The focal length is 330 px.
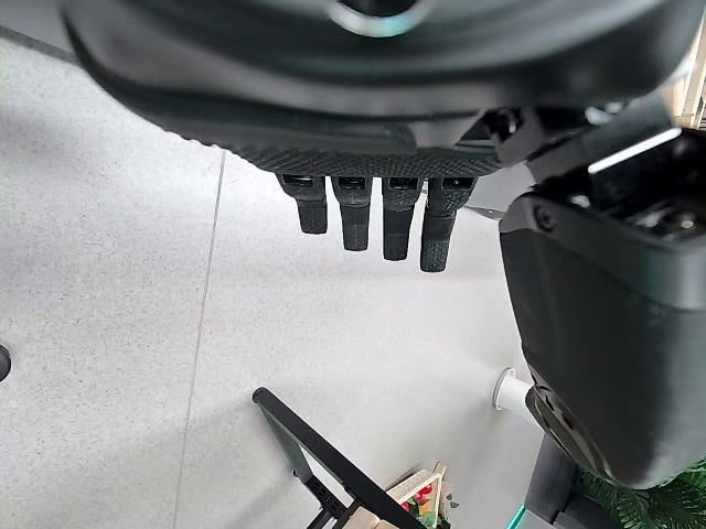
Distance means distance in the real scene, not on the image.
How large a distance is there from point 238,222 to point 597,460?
22.84 inches

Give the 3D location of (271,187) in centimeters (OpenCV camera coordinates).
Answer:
(-17.7, -15.8, 59.8)

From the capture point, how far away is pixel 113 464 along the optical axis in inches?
19.43

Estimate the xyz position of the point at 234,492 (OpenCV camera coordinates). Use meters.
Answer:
(-0.275, 0.435, 0.671)

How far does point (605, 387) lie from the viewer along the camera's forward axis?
0.063 m

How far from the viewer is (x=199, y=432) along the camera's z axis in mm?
589

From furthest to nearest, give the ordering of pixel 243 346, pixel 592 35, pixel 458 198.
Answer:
pixel 243 346 → pixel 458 198 → pixel 592 35

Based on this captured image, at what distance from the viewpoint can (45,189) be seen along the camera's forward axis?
15.31 inches

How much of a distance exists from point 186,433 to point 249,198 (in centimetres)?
41.8

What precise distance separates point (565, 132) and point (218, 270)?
579 millimetres

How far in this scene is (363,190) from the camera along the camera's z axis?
0.135 m

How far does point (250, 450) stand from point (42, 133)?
0.617 m

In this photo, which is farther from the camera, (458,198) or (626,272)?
(458,198)

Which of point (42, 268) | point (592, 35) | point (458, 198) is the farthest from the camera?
point (42, 268)

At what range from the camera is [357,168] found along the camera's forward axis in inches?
3.43

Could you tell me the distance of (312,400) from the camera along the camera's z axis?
0.796 metres

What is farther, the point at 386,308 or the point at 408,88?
the point at 386,308

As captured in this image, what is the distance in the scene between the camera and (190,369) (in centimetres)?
55.5

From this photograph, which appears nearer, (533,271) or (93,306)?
(533,271)

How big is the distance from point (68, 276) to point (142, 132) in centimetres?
20.8

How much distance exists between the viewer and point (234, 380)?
24.49 inches

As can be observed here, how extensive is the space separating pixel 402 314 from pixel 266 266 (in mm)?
499

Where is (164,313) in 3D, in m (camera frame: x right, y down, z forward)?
(-0.314, 0.057, 0.508)
